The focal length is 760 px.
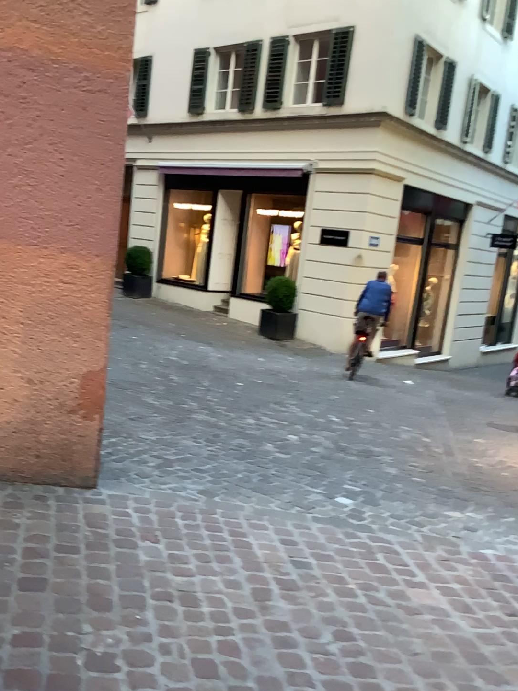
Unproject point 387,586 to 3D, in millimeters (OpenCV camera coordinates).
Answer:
(501, 943, 2986)

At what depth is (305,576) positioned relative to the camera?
2953 millimetres

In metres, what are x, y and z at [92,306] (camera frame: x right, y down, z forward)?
(-0.74, -0.17, 3.36)

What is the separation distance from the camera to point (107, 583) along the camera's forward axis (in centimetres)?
257

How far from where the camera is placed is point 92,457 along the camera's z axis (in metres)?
3.54

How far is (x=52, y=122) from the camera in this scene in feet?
10.5

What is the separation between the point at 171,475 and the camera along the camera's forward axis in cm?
392

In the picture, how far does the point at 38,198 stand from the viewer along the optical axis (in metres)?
3.23

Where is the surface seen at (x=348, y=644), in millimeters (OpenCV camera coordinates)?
(290, 976, 2486)

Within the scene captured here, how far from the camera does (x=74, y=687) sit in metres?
1.98

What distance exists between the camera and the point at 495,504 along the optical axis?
4.44 metres

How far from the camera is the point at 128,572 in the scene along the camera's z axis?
2.69m

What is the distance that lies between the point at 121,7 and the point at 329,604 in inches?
98.5
